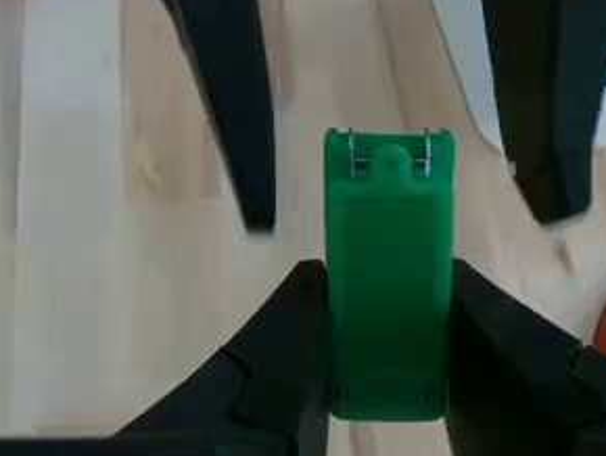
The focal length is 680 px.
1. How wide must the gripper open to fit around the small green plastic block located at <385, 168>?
1.6 cm.
